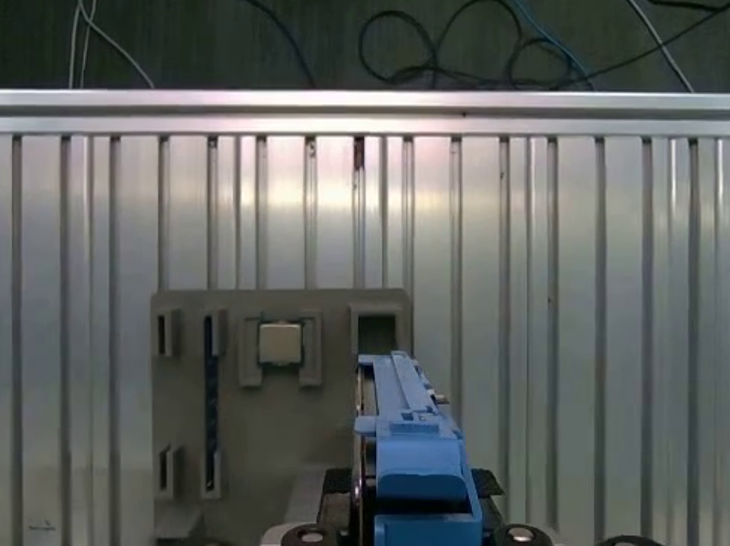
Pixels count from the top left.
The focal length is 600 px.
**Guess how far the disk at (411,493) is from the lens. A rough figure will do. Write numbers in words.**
One hundred eighteen millimetres

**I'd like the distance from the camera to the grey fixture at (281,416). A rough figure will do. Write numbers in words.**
Four hundred seventy-eight millimetres

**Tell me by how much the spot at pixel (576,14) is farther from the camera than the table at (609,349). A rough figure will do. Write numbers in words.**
Eight hundred fifty millimetres

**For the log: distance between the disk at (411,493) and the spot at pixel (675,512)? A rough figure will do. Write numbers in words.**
Four hundred seventy-eight millimetres

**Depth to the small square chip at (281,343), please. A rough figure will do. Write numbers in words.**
Four hundred sixty-five millimetres

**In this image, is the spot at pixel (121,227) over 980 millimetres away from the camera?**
No

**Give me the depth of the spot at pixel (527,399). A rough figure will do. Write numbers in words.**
Four hundred ninety millimetres

